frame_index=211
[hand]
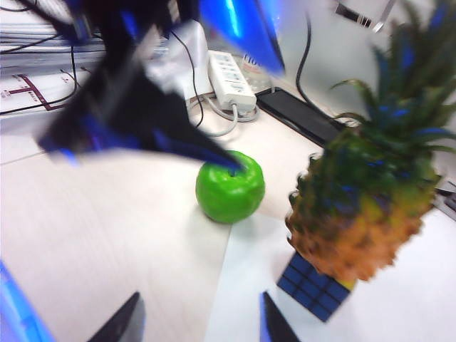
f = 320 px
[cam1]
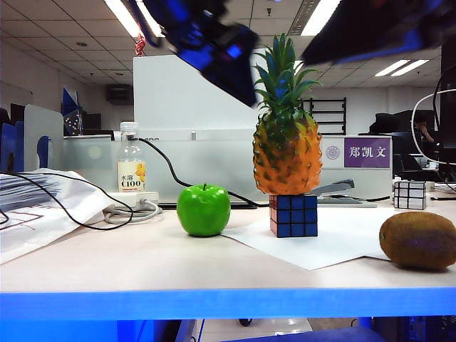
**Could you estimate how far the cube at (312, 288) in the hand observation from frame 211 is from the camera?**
11.8 inches from the camera.

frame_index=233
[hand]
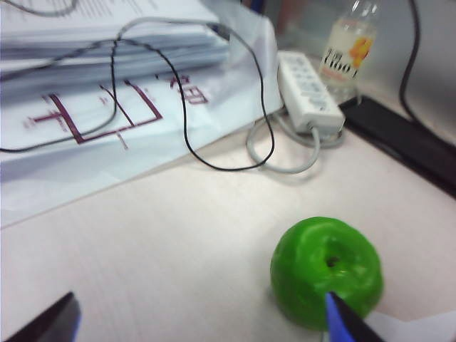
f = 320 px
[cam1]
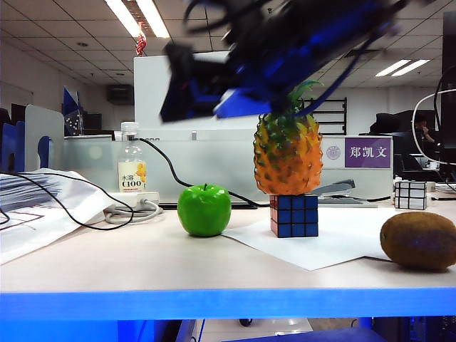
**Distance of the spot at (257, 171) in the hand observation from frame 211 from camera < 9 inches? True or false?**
false

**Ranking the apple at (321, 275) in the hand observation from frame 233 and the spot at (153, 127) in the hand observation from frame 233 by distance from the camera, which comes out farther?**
The spot at (153, 127) in the hand observation from frame 233 is more distant.

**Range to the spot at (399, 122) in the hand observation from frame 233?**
Roughly 19.4 inches.

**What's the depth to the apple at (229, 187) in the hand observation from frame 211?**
Depth: 13.1 inches.

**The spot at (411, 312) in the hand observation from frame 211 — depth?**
About 13.4 inches.

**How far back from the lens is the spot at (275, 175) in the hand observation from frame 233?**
Somewhere near 14.7 inches.

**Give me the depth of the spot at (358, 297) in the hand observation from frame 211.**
13.4 inches.

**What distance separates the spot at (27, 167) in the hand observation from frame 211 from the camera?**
14.7 inches.

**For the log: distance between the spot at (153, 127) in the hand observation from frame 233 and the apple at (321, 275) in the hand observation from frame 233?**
I'd say 9.5 inches.

